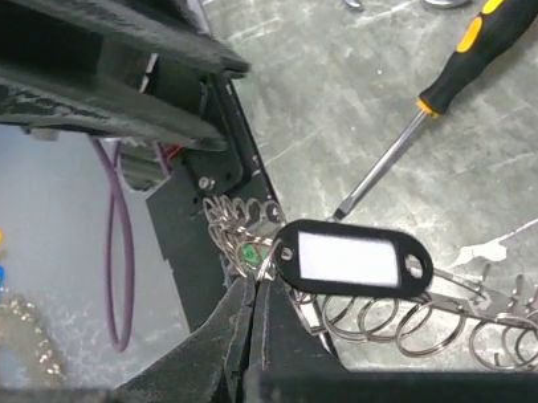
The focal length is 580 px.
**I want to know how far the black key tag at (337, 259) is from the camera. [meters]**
Depth: 0.159 meters.

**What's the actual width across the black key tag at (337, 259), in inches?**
0.8 inches or so.

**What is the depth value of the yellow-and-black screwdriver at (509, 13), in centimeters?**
The camera is 33.9 centimeters from the yellow-and-black screwdriver at (509, 13).

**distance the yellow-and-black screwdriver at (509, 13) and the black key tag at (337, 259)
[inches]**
Close to 10.0 inches.

